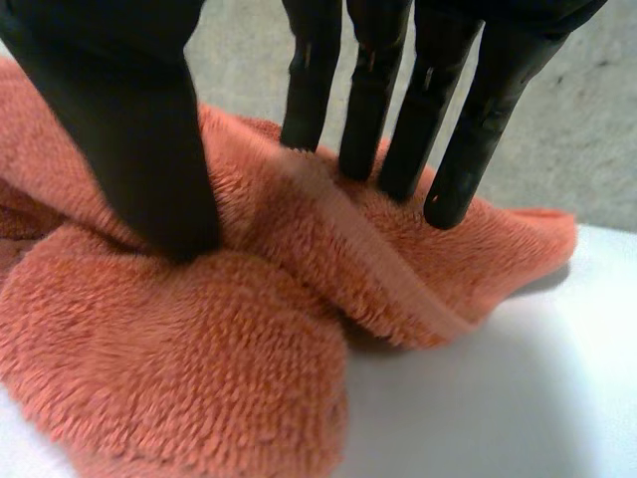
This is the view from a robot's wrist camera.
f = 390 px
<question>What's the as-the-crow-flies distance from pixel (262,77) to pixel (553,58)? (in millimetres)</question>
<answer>Looks like 432 millimeters.</answer>
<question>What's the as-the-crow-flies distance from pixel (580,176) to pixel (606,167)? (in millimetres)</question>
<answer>Looks like 24 millimeters.</answer>
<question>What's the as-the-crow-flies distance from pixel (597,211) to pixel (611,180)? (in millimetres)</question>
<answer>Looks like 35 millimeters.</answer>
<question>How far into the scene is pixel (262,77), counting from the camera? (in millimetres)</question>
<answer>Somewhere near 665 millimeters.</answer>
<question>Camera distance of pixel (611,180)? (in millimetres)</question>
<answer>Looks like 414 millimeters.</answer>
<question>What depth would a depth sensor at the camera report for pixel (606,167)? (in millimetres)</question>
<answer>415 millimeters or so.</answer>
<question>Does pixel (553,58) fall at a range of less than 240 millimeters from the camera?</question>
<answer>Nope.</answer>
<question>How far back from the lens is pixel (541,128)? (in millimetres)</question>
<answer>I'd say 443 millimeters.</answer>
